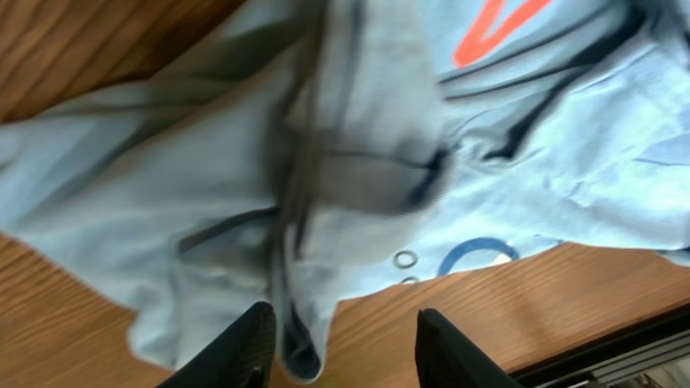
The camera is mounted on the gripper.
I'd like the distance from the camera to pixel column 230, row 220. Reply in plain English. The camera sees pixel column 230, row 220 at a depth of 173 millimeters.
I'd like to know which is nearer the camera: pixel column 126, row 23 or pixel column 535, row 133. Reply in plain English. Of pixel column 126, row 23 and pixel column 535, row 133, the shallower in depth is pixel column 126, row 23.
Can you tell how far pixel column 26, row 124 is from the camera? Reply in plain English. Pixel column 26, row 124 appears at a camera distance of 145 millimeters.
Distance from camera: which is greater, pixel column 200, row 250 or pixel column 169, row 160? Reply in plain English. From the camera's viewpoint, the farther of pixel column 200, row 250 and pixel column 169, row 160 is pixel column 200, row 250.
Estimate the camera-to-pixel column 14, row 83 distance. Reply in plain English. The range from the camera to pixel column 14, row 83 is 146 millimeters.
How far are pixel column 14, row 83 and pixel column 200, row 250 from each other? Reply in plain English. As the crow flies, pixel column 14, row 83 to pixel column 200, row 250 is 100 millimeters.
